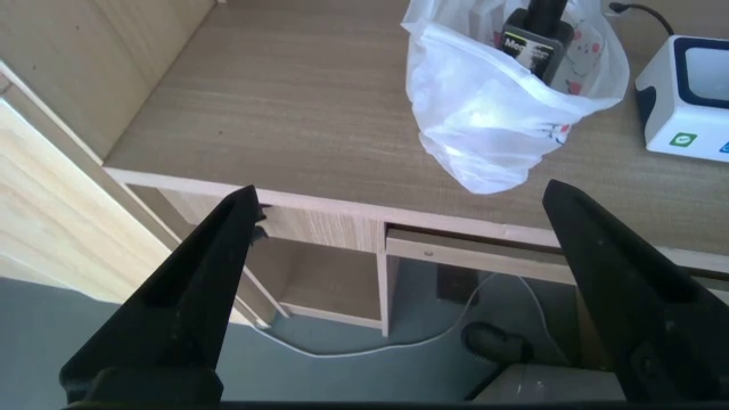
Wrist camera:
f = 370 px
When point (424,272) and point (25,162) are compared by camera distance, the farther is point (424,272).
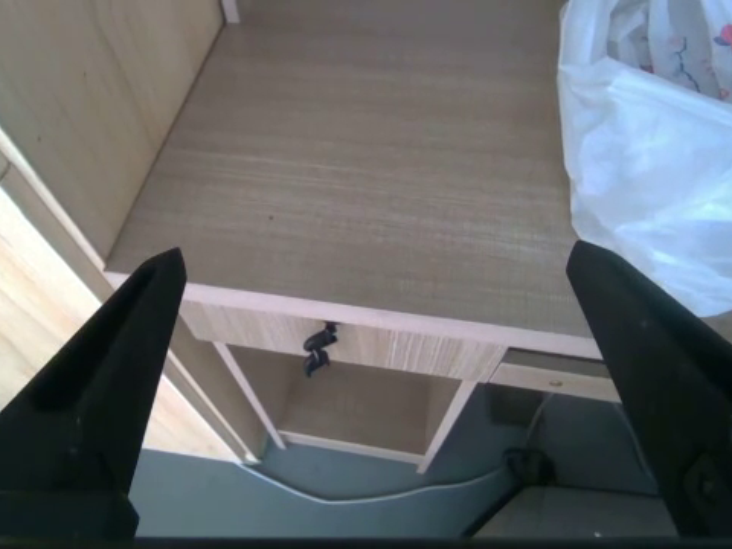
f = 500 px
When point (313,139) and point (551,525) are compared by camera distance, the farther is point (551,525).
